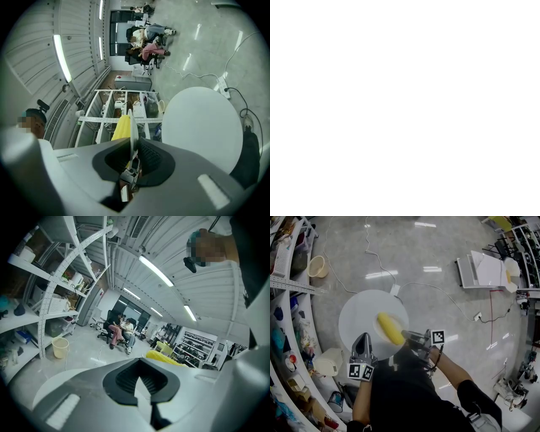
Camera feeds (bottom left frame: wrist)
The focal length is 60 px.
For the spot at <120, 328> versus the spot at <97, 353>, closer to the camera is the spot at <97, 353>.
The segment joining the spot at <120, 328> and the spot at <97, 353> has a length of 120 centimeters.
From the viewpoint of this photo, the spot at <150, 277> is 208 centimeters away.
